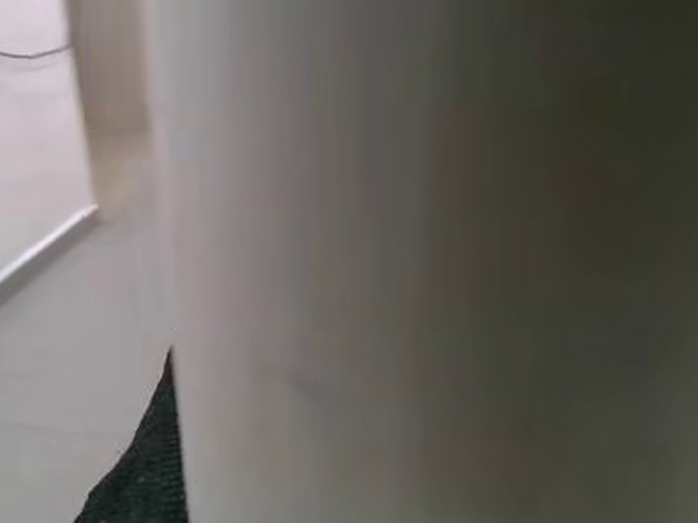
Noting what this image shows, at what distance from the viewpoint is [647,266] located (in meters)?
0.048

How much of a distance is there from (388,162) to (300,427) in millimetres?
22

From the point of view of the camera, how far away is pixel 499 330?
0.050 meters

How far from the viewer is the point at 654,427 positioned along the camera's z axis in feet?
0.172

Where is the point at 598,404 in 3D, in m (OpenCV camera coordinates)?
(0.018, 0.010, 0.052)

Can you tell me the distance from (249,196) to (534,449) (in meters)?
0.028

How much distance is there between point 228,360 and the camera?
0.186 ft

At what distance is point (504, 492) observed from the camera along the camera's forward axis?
0.055 meters

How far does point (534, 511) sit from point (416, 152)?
0.030 meters

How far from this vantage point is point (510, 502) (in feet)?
0.182

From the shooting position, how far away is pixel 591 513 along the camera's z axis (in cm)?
5.5

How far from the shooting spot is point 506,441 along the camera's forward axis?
0.053 meters

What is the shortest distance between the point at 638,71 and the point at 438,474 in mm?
32

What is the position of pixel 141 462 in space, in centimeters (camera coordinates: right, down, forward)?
(-2.2, 2.1, 7.3)

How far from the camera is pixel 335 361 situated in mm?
53

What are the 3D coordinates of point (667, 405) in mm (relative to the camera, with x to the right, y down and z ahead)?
(23, 10, 52)
